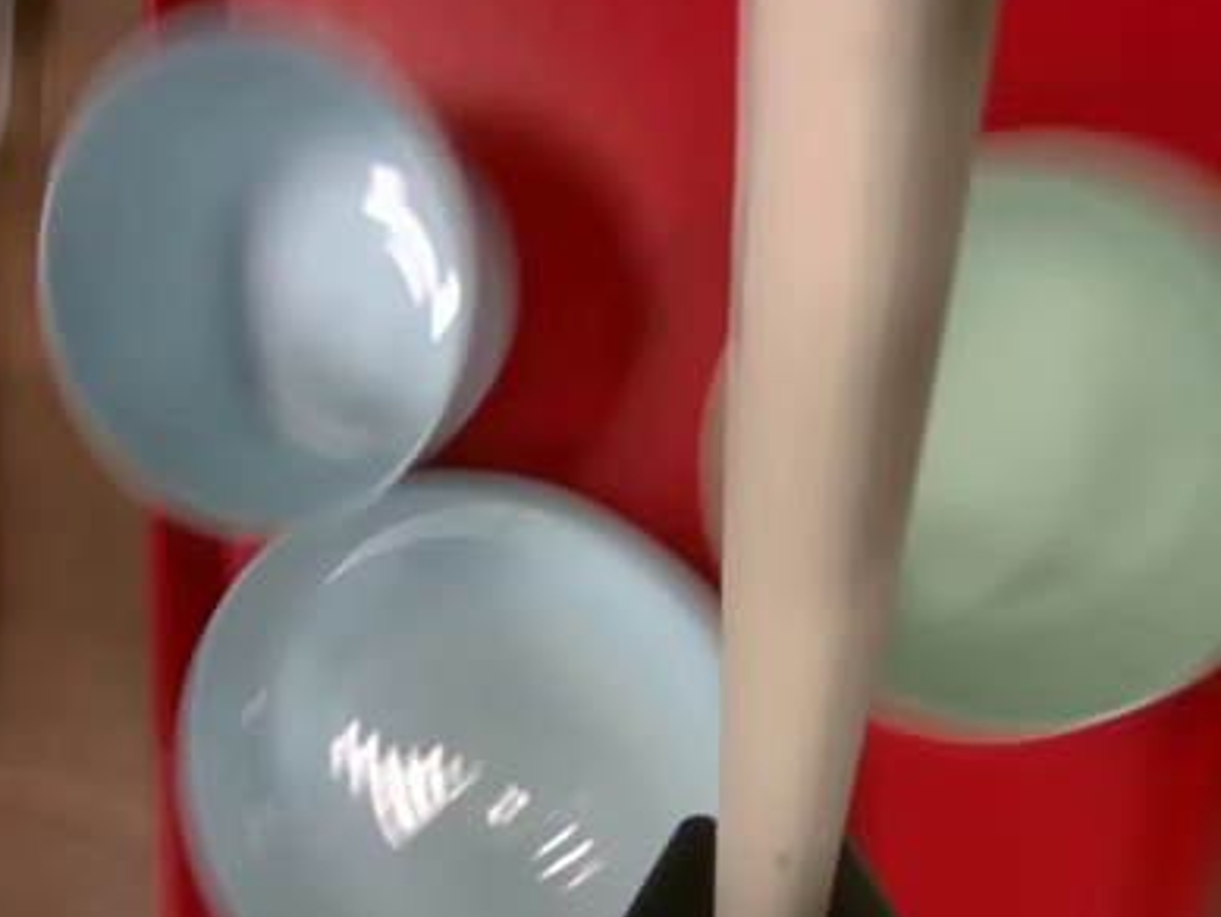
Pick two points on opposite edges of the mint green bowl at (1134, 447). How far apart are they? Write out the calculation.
True size ≈ 12.7 cm
Edges: (1086, 724), (1188, 168)
Size in the image = √((1188 - 1086)² + (724 - 168)²) = 565 px
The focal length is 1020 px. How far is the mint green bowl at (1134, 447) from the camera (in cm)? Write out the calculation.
Distance = focal length · true size / size in the image = 1020 · 12.7 / 565 = 22.9 cm
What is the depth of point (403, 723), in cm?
29.6
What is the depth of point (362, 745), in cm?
30.1
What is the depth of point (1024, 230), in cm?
23.7
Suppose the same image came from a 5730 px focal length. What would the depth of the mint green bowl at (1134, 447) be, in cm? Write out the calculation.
Distance = focal length · true size / size in the image = 5730 · 12.7 / 565 = 128.8 cm
